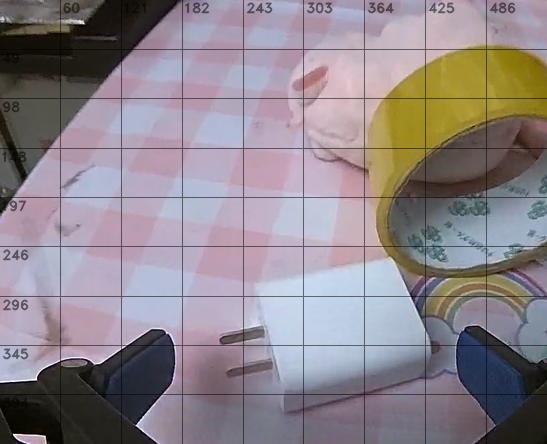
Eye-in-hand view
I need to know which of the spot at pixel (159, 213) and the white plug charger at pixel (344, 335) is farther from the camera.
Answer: The spot at pixel (159, 213)
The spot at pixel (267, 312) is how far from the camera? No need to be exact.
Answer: 17 cm
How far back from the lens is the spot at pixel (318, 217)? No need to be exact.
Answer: 23 cm
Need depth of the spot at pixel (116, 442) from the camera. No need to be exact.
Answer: 7 cm
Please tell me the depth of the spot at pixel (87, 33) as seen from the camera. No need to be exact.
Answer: 34 cm
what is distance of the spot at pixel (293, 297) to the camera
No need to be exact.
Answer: 17 cm
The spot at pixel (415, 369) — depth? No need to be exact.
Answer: 16 cm
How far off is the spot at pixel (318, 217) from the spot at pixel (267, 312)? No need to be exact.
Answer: 7 cm
